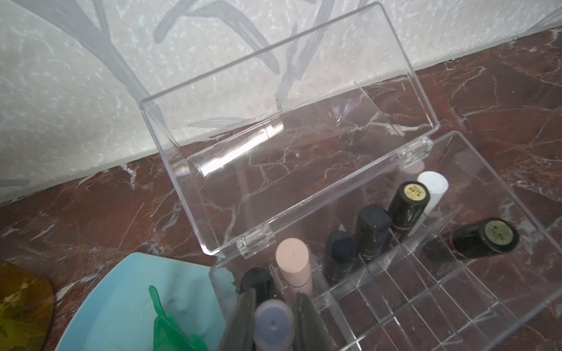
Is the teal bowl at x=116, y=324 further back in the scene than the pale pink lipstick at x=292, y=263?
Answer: yes
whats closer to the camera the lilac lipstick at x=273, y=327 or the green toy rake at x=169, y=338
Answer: the lilac lipstick
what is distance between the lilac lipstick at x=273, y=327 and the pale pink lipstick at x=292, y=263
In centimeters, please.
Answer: 4.4 centimeters
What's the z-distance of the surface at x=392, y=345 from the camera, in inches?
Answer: 6.4 inches
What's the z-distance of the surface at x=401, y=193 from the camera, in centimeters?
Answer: 14.8 centimeters
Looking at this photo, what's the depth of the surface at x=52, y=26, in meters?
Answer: 0.244 meters
